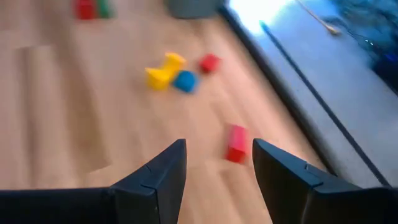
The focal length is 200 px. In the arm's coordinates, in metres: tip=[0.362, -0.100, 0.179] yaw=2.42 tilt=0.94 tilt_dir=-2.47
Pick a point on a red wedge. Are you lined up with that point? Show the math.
Red wedge: at (235, 143)
Where the gripper would land if it went straight down: (176, 201)
Error right in the picture: about 0.082 m
Error up in the picture: about 0.082 m
Picture right, in the arm's axes = (cos(yaw), sin(yaw)) = (cos(2.42), sin(2.42)) = (-0.751, 0.661)
Picture up, in the arm's axes = (-sin(yaw), cos(yaw)) = (-0.661, -0.751)
Move = error right * picture right + error up * picture up = 0.082 * (-0.751, 0.661) + 0.082 * (-0.661, -0.751) = (-0.116, -0.007) m
Target = tip + move = (0.362, -0.100) + (-0.116, -0.007) = (0.246, -0.107) m
Length of the move = sqrt((-0.116)^2 + (-0.007)^2) = 0.116 m
Lined up (within 0.02 m)? 0.116 >= 0.02, so no
